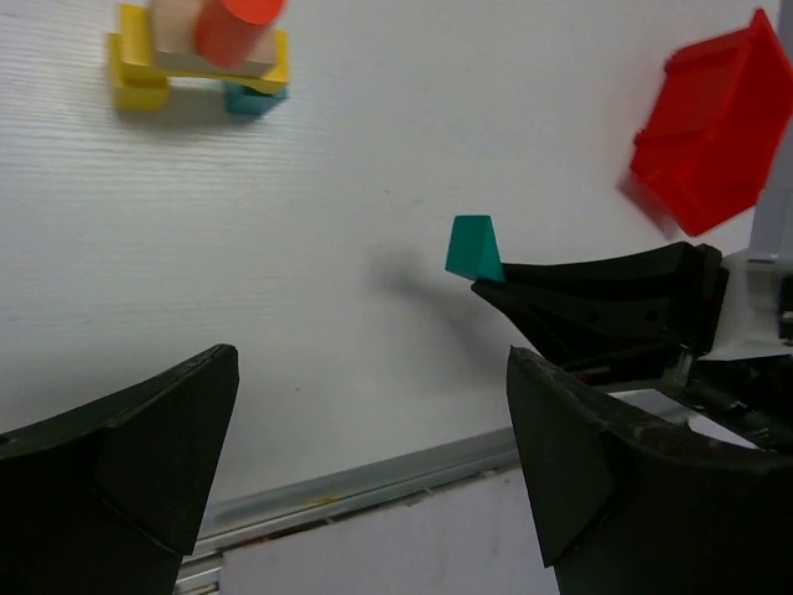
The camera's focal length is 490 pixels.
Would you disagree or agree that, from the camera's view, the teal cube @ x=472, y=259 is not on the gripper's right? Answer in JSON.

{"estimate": "disagree"}

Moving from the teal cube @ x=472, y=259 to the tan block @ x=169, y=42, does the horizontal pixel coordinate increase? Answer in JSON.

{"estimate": "no"}

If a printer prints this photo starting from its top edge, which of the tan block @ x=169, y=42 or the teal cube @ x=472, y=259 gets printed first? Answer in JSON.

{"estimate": "the tan block"}

